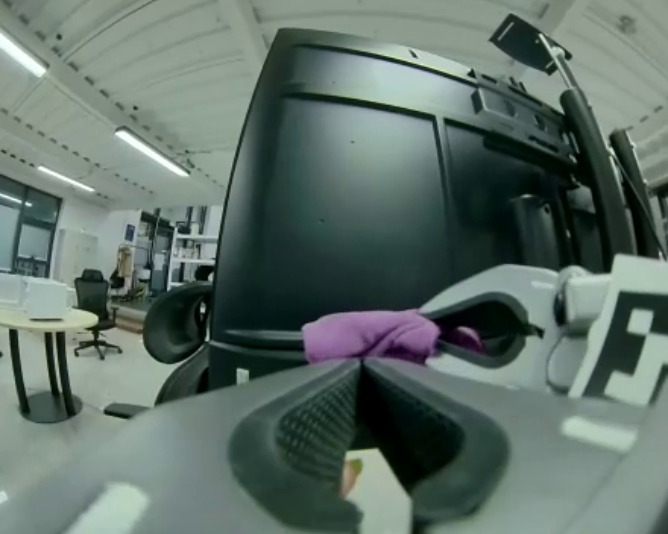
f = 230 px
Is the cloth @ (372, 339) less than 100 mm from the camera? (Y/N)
N

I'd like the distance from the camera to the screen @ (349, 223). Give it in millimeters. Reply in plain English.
Somewhere near 265 mm.

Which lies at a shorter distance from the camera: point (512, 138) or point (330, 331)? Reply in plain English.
Point (330, 331) is closer.

